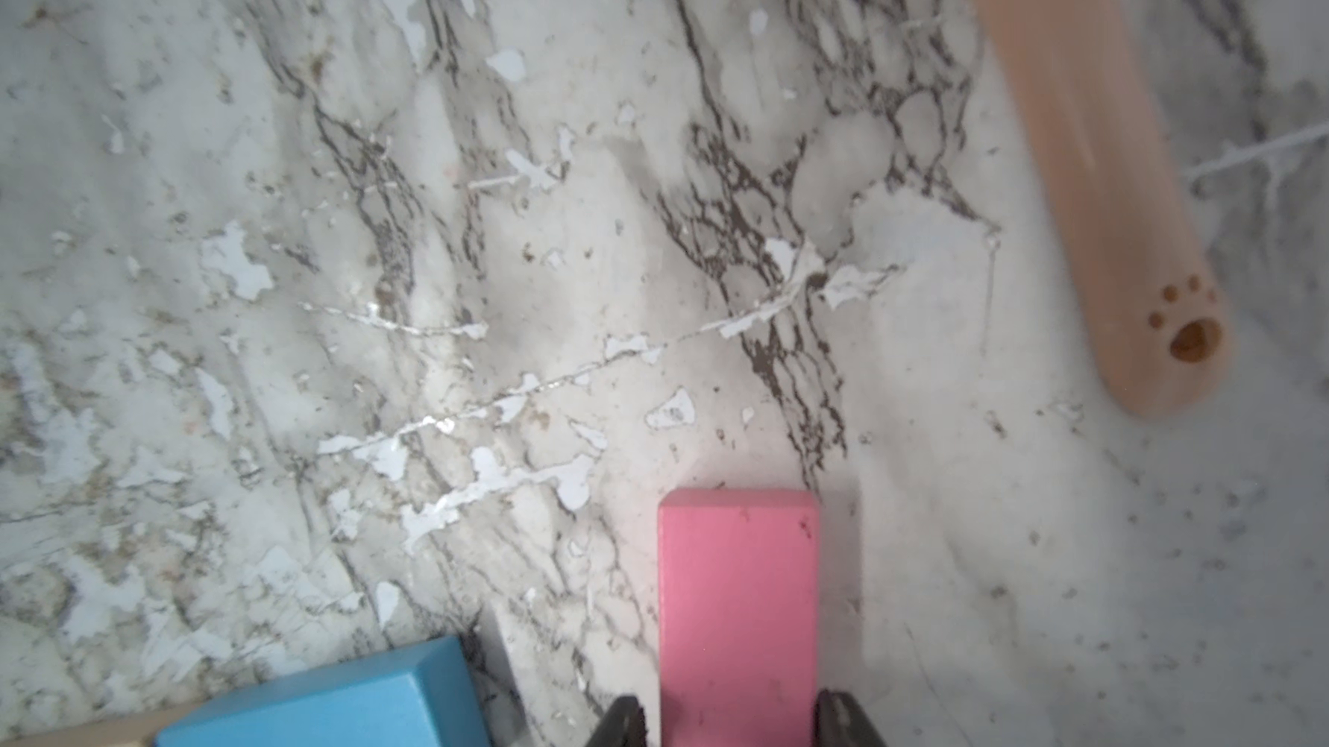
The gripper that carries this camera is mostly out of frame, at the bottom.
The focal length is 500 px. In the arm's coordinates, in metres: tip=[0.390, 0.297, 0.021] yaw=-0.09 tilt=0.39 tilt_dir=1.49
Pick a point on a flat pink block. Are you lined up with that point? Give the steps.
Flat pink block: pixel (737, 610)
Spot straight below the gripper: (722, 728)
Gap right in the image ~ 0.003 m
Gap up in the image ~ 0.023 m
Image right, in the arm's axes = (cos(yaw), sin(yaw)) = (cos(-0.09), sin(-0.09)) = (0.996, -0.090)
Image up, in the arm's axes = (-sin(yaw), cos(yaw)) = (0.090, 0.996)
Move = gap right * image right + gap up * image up = 0.003 * (0.996, -0.090) + 0.023 * (0.090, 0.996) = (0.005, 0.023) m
Goal = tip + move = (0.390, 0.297) + (0.005, 0.023) = (0.395, 0.320) m
Length of the move = sqrt(0.005**2 + 0.023**2) = 0.024 m
Lined up (within 0.02 m)? 0.024 >= 0.02, so no
